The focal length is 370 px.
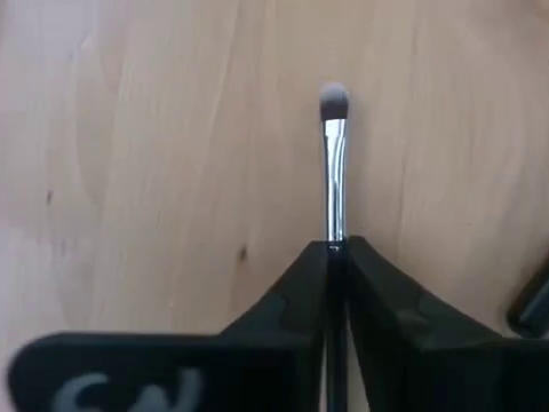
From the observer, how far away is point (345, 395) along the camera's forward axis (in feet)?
0.32

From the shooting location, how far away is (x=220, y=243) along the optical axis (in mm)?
100

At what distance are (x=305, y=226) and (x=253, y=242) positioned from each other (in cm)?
1.5

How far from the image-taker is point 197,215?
101 mm

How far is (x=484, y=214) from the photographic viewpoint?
87 mm

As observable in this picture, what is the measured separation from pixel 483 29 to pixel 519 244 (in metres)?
0.05

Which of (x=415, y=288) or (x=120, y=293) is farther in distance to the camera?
(x=120, y=293)

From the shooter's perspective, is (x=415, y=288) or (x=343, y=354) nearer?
(x=415, y=288)

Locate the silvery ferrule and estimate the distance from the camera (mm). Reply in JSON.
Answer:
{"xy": [333, 234], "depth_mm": 94}

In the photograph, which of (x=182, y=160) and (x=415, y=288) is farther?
(x=182, y=160)

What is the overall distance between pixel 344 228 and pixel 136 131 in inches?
2.43

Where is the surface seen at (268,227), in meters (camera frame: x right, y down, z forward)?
(-0.001, 0.006, 0.098)

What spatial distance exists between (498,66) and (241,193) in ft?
0.23

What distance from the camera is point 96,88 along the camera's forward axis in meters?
0.10

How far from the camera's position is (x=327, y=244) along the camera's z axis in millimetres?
95

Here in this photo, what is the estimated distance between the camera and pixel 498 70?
86 millimetres

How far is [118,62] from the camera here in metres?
0.10

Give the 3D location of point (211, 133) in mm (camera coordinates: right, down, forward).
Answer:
(-17, -19, 100)
